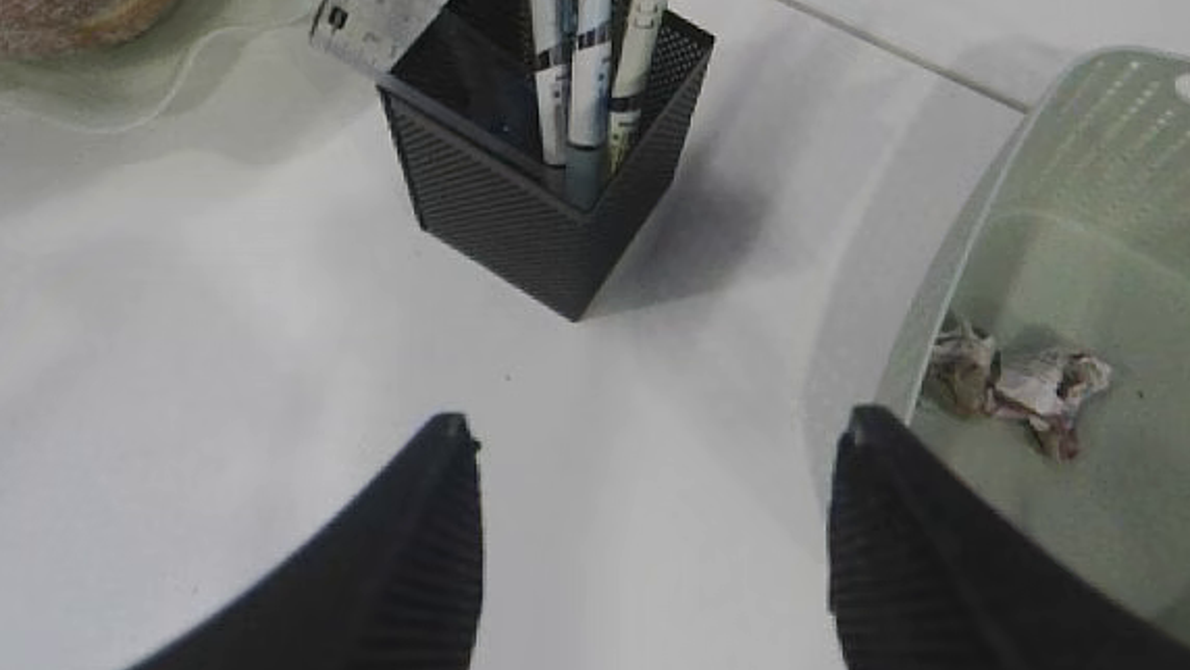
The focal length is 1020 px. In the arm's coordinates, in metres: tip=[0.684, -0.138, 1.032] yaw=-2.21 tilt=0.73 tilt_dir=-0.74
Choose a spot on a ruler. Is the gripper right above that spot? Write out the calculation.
Ruler: at (363, 3)
Where the gripper would land: (577, 503)
Error right in the picture ≈ -0.062 m
Error up in the picture ≈ 0.125 m
Picture right, in the arm's axes = (cos(yaw), sin(yaw)) = (cos(-2.21), sin(-2.21)) = (-0.597, -0.803)
Picture up, in the arm's axes = (-sin(yaw), cos(yaw)) = (0.803, -0.597)
Move = error right × picture right + error up × picture up = -0.062 × (-0.597, -0.803) + 0.125 × (0.803, -0.597) = (0.137, -0.025) m
Goal = tip + move = (0.684, -0.138) + (0.137, -0.025) = (0.821, -0.163) m
Length of the move = √(0.137² + (-0.025)²) = 0.139 m
Lined up (within 0.02 m)? 0.139 ≥ 0.02, so no
